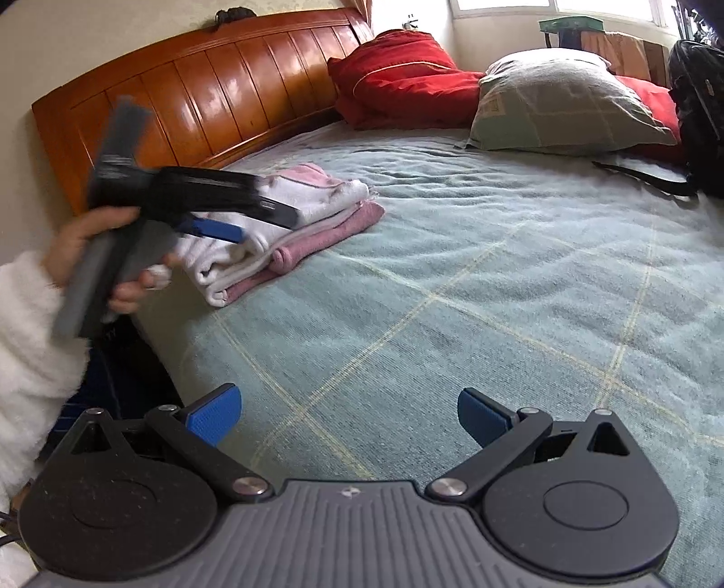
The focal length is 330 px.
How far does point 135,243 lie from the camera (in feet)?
0.693

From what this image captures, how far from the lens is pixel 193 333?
0.332 m

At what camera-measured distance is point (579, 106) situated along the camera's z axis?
44.8cm

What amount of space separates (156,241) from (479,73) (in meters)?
1.141

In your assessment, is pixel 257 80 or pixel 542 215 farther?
pixel 257 80

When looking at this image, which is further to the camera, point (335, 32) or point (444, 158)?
point (335, 32)

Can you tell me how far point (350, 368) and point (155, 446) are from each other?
0.176 metres

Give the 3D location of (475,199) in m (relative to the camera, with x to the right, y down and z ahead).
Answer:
(0.168, -0.149, 0.416)

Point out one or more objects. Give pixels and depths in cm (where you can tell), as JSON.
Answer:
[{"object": "grey-green pillow", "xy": [557, 104], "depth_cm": 47.9}, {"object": "white fluffy sleeve", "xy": [32, 344]}, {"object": "wooden headboard", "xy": [204, 100], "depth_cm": 88.9}, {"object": "red pillow", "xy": [398, 77], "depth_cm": 85.5}]

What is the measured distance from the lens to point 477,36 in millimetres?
1731

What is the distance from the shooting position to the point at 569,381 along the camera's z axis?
0.607ft

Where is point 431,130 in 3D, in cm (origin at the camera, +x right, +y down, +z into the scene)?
(21.2, -47.3, 77.7)

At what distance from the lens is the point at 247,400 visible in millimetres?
247

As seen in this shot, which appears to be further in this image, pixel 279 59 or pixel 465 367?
pixel 279 59

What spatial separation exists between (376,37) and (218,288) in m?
1.273

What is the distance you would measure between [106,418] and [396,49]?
4.182ft

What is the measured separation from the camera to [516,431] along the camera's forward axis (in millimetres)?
75

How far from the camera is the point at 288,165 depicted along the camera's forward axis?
2.587 ft
